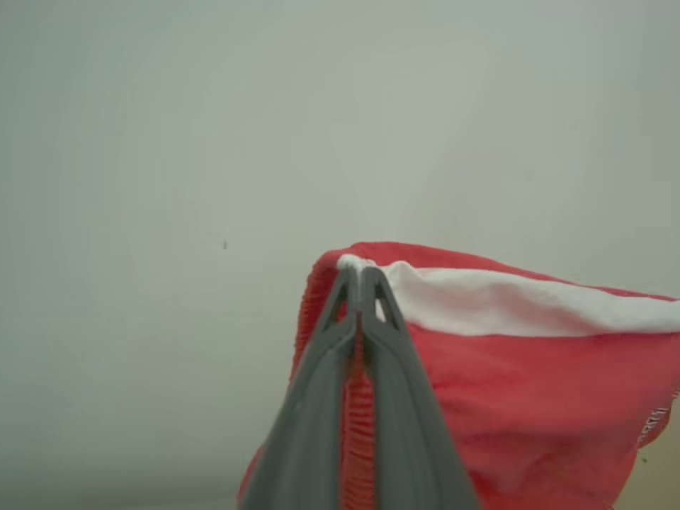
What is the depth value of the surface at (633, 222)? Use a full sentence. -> Looking through the camera, the surface at (633, 222) is about 25.2in away.
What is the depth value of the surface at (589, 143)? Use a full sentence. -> Looking through the camera, the surface at (589, 143) is about 22.0in away.
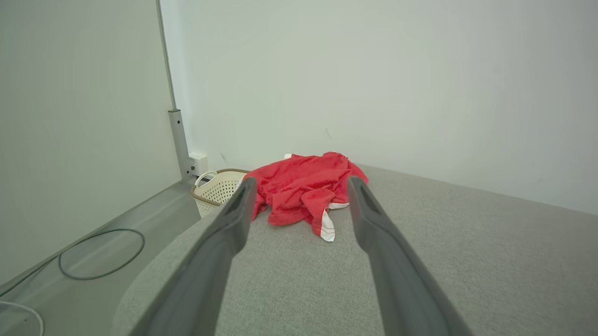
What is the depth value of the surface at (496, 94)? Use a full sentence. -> Looking through the camera, the surface at (496, 94) is about 19.7in away.
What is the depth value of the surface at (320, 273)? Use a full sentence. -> Looking through the camera, the surface at (320, 273) is about 9.7in away.
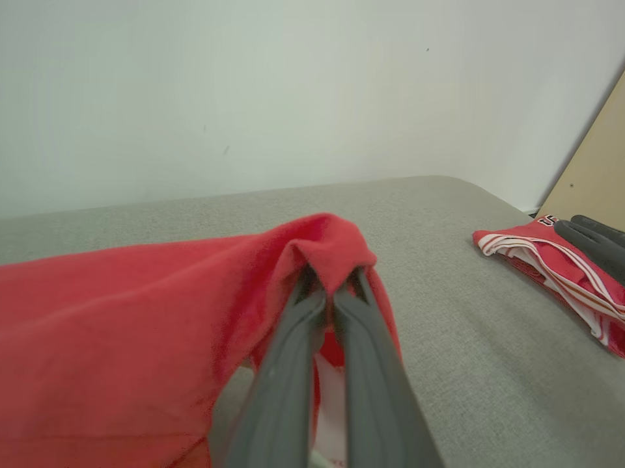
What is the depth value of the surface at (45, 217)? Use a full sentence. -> Looking through the camera, the surface at (45, 217) is about 12.0in away.
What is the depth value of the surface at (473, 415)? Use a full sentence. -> Looking through the camera, the surface at (473, 415) is about 8.2in away.
